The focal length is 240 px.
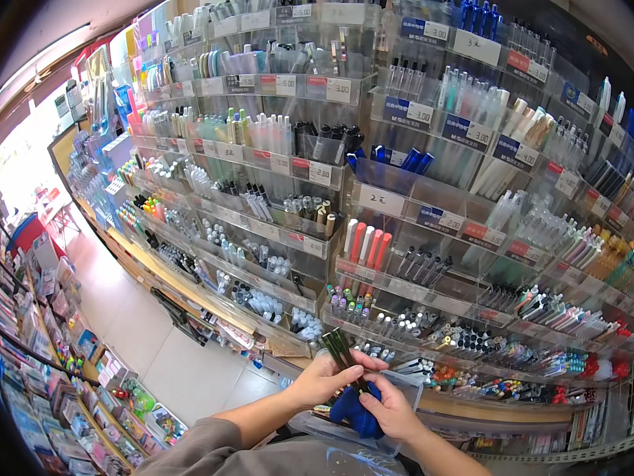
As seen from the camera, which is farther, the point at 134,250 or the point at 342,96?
the point at 134,250

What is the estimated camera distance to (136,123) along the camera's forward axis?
1.401 ft

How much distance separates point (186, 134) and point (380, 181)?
0.345 m

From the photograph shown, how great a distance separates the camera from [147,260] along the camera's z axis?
71.7 centimetres

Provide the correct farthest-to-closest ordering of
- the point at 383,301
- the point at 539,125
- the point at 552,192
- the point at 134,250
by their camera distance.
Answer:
the point at 134,250, the point at 383,301, the point at 552,192, the point at 539,125

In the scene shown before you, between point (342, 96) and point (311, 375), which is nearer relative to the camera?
point (342, 96)

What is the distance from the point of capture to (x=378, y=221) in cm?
32.1

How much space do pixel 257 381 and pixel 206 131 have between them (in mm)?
1432

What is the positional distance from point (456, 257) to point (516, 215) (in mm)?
107

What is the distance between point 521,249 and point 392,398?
0.258 m

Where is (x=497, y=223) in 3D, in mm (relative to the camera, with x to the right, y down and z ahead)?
(206, -18, 225)

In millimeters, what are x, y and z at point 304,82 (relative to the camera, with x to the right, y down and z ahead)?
(-18, -190, 256)

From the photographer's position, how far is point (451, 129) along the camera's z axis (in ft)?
0.711

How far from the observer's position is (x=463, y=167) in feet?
0.816

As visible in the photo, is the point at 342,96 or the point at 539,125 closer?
the point at 539,125

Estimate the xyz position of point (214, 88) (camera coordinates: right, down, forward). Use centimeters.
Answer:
(-16.8, -23.7, 31.2)

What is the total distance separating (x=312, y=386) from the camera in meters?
0.267

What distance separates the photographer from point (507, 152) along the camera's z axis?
196 millimetres

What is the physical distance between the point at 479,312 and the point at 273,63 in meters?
0.442

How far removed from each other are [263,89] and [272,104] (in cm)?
2.8

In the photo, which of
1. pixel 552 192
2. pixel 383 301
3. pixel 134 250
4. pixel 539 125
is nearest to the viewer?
pixel 539 125

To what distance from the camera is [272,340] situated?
52.9 cm

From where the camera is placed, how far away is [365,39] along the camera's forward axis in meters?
0.231
